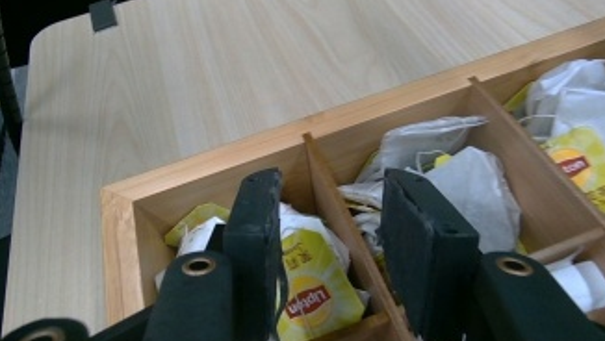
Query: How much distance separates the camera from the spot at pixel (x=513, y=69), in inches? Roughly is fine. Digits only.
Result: 6
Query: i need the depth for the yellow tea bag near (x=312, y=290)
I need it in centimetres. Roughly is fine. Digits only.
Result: 12
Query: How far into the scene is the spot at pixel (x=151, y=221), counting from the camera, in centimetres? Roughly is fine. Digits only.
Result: 15
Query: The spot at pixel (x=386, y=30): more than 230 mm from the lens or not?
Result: yes
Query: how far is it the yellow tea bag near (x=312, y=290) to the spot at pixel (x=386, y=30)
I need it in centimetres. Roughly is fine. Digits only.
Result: 24
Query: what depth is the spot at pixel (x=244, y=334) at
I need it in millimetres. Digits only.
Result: 74
